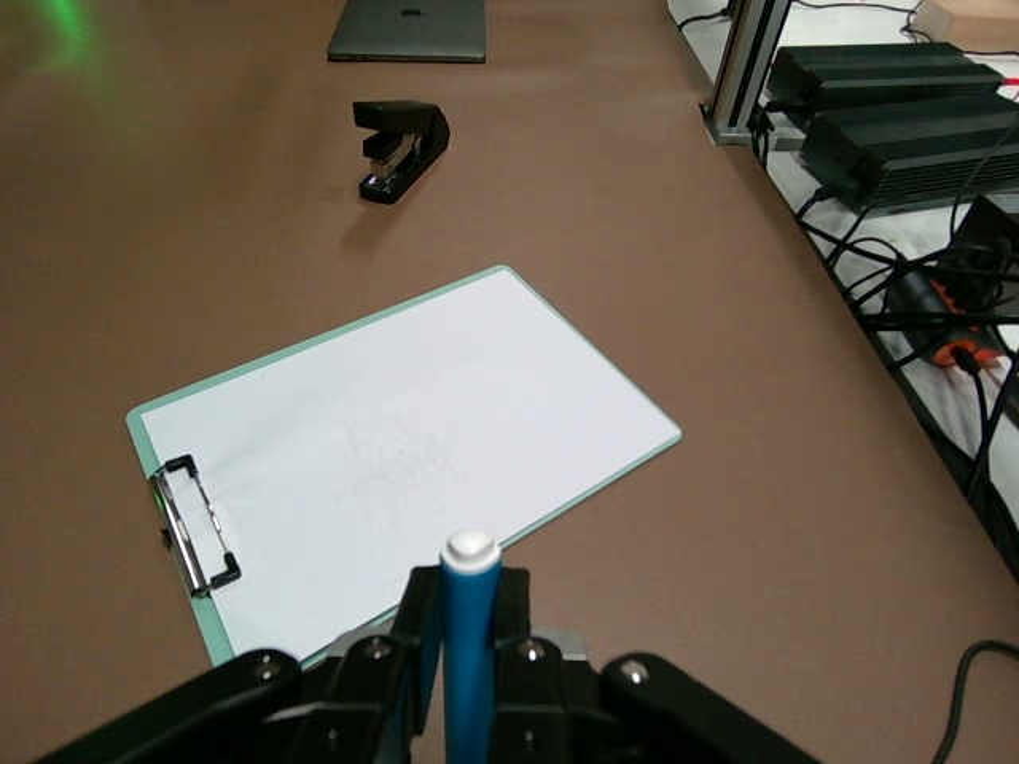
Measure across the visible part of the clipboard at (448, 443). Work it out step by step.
True size ≈ 29.9 cm
Opposite edges: (193, 544), (623, 375)
Size in pixels = sqrt((623 - 193)^2 + (544 - 375)^2) = 462 px
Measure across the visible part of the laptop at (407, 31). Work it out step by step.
True size ≈ 21.0 cm
Opposite edges: (335, 31), (484, 31)
Size in pixels = 484 - 335 = 149 px
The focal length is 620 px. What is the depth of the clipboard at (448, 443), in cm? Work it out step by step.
Depth = focal length * true size / size in pixels = 620 * 29.9 / 462 = 40.1 cm
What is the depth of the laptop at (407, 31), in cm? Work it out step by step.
Depth = focal length * true size / size in pixels = 620 * 21.0 / 149 = 87.4 cm
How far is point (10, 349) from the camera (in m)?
0.445
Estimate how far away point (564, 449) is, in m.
0.407
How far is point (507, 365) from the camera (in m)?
0.455
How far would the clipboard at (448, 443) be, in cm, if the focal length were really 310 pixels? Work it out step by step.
Depth = focal length * true size / size in pixels = 310 * 29.9 / 462 = 20.1 cm
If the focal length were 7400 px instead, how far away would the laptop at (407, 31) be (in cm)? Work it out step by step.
Depth = focal length * true size / size in pixels = 7400 * 21.0 / 149 = 1043.0 cm
